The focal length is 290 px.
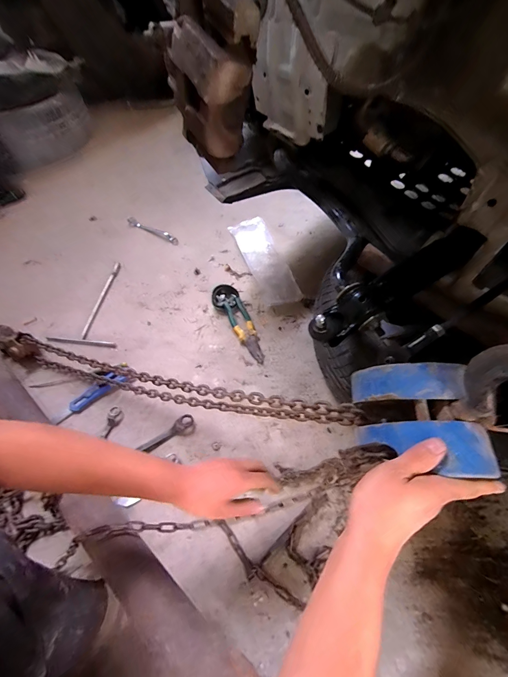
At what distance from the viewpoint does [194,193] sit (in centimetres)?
118.5

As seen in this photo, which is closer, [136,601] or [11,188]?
[136,601]

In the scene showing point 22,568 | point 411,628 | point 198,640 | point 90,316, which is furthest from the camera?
point 90,316

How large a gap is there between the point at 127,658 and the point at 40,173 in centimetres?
160.8

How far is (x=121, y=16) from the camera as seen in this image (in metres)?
1.86

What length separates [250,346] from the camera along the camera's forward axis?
74.3cm

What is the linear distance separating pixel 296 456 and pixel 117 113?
1.75 metres

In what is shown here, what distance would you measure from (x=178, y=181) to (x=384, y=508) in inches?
51.29

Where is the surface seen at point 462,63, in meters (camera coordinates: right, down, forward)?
(0.244, -0.322, 0.339)

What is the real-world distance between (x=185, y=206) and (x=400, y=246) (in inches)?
36.41

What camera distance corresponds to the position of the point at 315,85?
489 mm

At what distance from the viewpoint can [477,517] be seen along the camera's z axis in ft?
1.82

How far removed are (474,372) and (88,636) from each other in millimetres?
551

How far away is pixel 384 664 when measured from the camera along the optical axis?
0.45m

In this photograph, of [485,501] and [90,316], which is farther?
[90,316]

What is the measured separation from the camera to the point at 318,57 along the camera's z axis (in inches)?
12.77

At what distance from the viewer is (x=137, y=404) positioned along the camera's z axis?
0.67 m

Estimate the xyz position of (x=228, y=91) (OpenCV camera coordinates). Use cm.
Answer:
(-2.7, -26.3, 30.8)

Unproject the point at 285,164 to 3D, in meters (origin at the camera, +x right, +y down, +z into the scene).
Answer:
(0.068, -0.380, 0.632)

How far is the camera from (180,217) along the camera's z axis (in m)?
1.19

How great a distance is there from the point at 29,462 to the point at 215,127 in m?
0.43

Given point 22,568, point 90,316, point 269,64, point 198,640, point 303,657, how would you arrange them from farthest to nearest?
point 90,316 → point 269,64 → point 198,640 → point 22,568 → point 303,657

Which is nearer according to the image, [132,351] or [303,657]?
[303,657]
